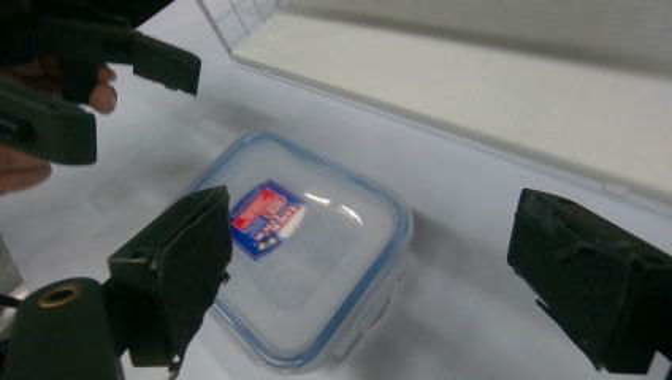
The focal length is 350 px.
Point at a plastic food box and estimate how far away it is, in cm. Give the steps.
Position in the image: (322, 225)
Opposite edges: (240, 341), (330, 163)
Span in pixels = sqrt((330 - 240)**2 + (341 - 163)**2) = 199 px
Real span ~ 9.2 cm
Depth = focal length * real span / span in pixels = 350 * 9.2 / 199 = 16.2 cm
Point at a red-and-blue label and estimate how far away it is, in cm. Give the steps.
Position in the image: (265, 212)
Opposite edges: (239, 245), (288, 191)
Span in pixels = sqrt((288 - 239)**2 + (245 - 191)**2) = 73 px
Real span ~ 3.5 cm
Depth = focal length * real span / span in pixels = 350 * 3.5 / 73 = 16.8 cm
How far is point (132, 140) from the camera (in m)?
0.33
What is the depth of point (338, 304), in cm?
13.7
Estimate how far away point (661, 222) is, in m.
0.17
